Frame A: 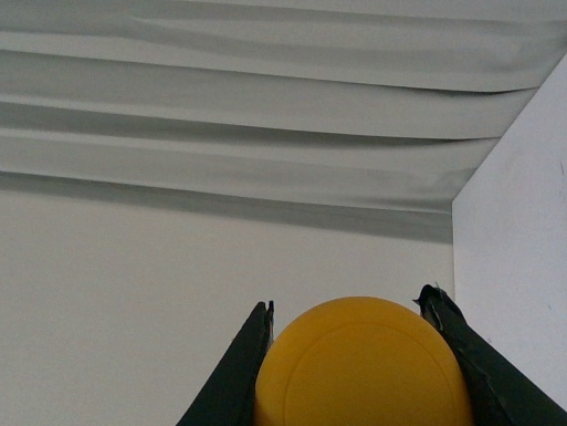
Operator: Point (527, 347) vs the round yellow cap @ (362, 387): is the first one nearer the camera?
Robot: no
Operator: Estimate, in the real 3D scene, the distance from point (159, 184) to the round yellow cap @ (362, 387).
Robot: Just about 34.3 inches.
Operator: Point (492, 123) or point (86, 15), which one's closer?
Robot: point (86, 15)
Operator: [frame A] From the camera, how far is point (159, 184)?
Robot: Its depth is about 35.3 inches.
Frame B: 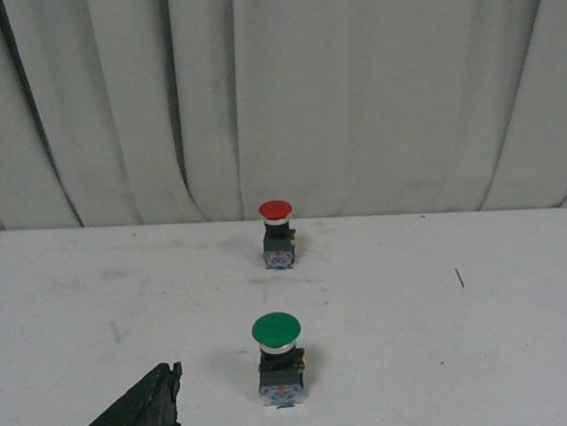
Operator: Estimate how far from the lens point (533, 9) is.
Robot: 22.0 inches from the camera.
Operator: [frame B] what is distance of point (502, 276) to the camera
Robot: Approximately 22.1 inches.
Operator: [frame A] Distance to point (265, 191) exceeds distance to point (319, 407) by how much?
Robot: by 32.0 inches
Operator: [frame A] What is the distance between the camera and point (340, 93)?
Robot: Looks like 22.8 inches.
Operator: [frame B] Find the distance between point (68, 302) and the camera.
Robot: 22.7 inches.
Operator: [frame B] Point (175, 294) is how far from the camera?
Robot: Its depth is about 22.7 inches.
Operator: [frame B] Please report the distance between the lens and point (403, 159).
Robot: The depth is 25.8 inches.
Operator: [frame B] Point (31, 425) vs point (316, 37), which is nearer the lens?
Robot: Point (31, 425) is closer.
